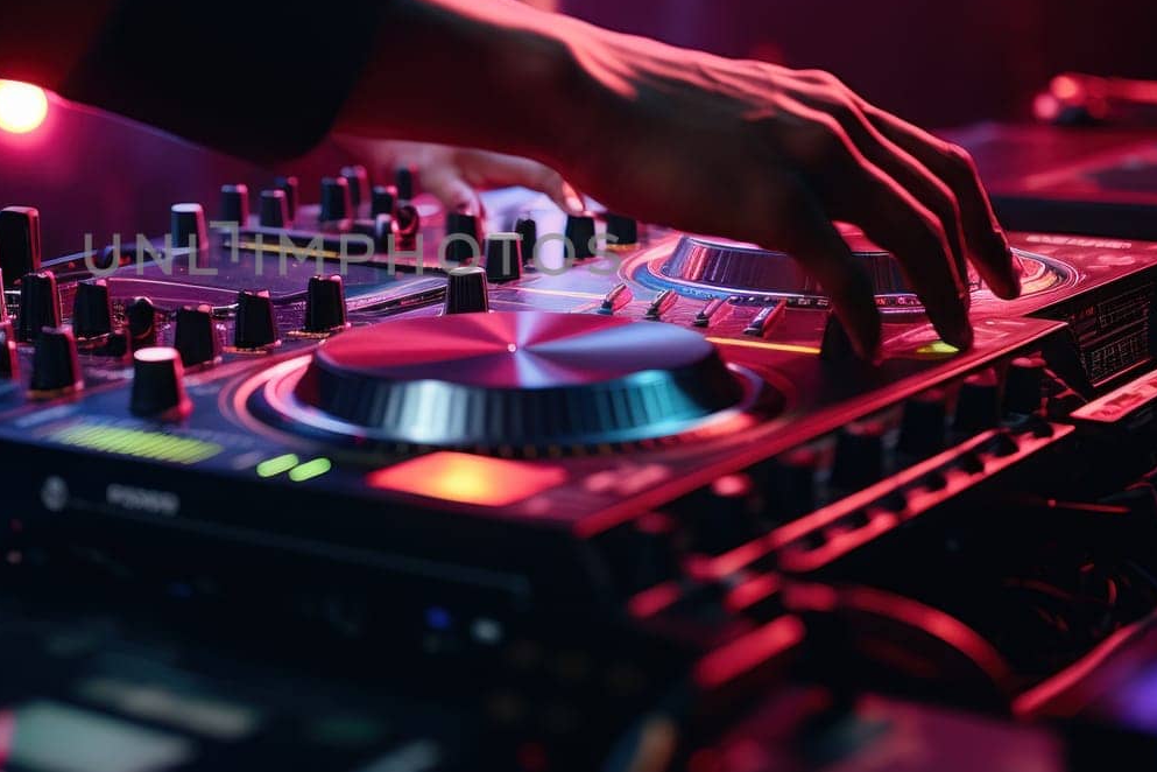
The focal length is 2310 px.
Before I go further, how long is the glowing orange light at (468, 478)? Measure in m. Approx. 0.060 m.
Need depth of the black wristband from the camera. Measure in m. Approx. 0.749 m.
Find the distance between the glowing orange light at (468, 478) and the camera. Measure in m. Approx. 0.706 m.
